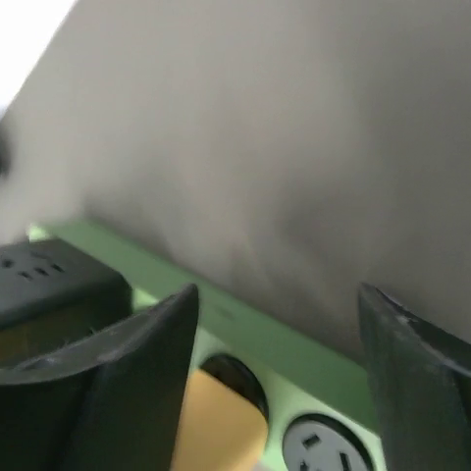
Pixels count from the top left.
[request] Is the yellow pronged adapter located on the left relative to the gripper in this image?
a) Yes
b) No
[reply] a
